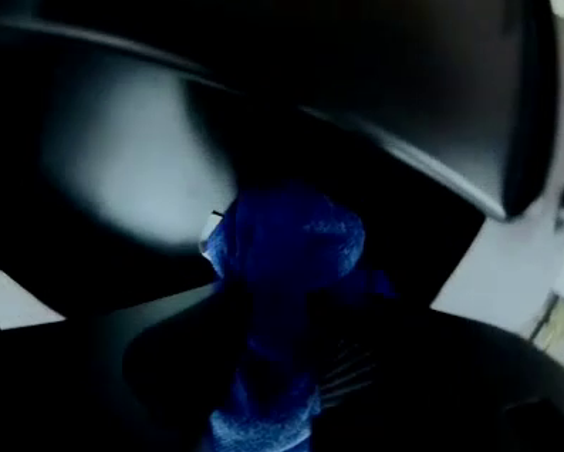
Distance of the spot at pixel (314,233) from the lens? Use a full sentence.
The distance from the camera to the spot at pixel (314,233) is 3.9 in.
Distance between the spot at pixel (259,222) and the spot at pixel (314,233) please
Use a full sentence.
Taking depth into account, the spot at pixel (259,222) and the spot at pixel (314,233) are 1.0 in apart.
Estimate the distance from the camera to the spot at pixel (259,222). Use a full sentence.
The spot at pixel (259,222) is at a depth of 3.9 in.
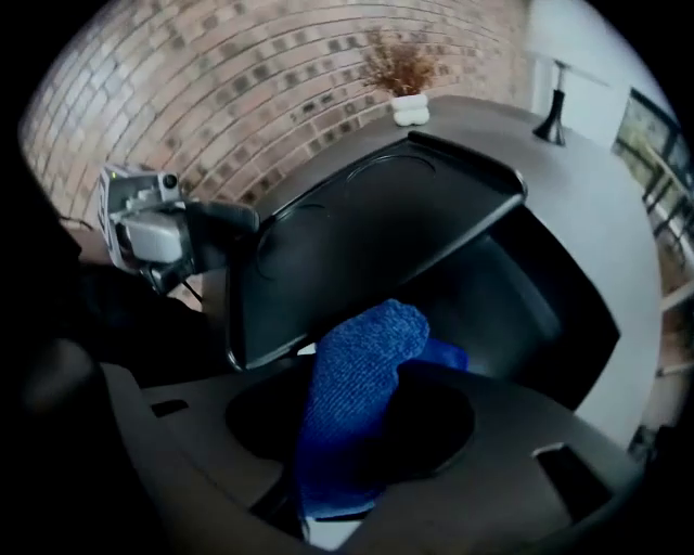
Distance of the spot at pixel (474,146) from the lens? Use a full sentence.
The distance from the camera to the spot at pixel (474,146) is 8.8 in.
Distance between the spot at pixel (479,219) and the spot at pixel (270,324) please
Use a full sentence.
Taking depth into account, the spot at pixel (479,219) and the spot at pixel (270,324) are 6.0 in apart.
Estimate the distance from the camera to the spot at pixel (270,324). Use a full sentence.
The spot at pixel (270,324) is at a depth of 4.0 in.
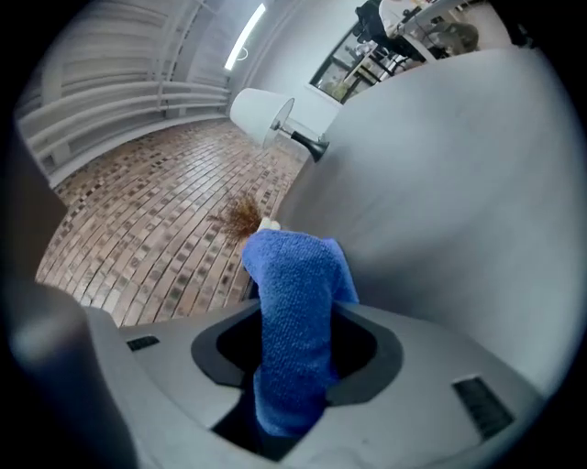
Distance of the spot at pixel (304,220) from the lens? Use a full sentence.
The distance from the camera to the spot at pixel (304,220) is 13.3 in.
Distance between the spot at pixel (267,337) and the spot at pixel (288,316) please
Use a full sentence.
Taking depth into account, the spot at pixel (267,337) and the spot at pixel (288,316) are 0.9 in apart.
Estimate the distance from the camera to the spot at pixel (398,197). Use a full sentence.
The spot at pixel (398,197) is at a depth of 4.3 in.
